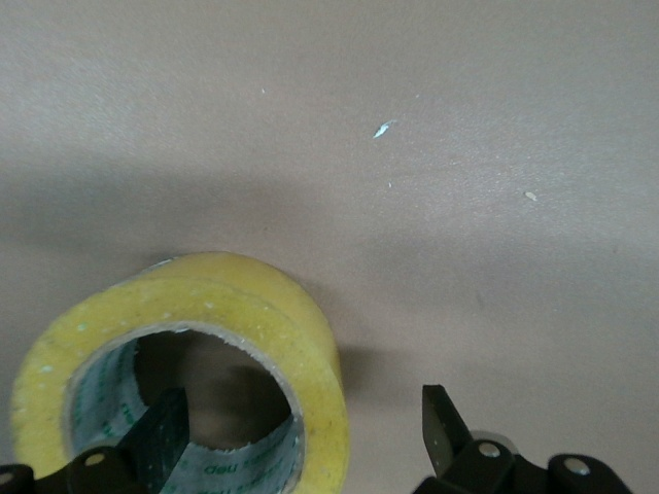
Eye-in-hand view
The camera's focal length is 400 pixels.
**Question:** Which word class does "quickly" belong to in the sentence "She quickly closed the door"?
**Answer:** In that sentence, "quickly" is an adverb.

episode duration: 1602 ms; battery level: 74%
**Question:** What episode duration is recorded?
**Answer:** The recorded episode duration is 1602 ms.

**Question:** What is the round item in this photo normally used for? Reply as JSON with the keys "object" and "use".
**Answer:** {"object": "roll of tape", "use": "sticking things together or sealing packages"}

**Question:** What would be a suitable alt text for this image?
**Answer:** A yellow roll of tape on a plain beige-grey surface, with black gripper fingers at the bottom edge.

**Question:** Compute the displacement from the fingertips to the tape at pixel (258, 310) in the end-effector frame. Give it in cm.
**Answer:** left: 1.2 cm, then up: 4.6 cm, then back: 3.8 cm

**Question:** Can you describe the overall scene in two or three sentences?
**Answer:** A yellow roll of tape with a printed inner core rests on a plain beige-grey surface. Two black gripper fingers reach in from the bottom edge, one of them in front of the roll's opening. A few small pale flecks are scattered on the otherwise bare surface.

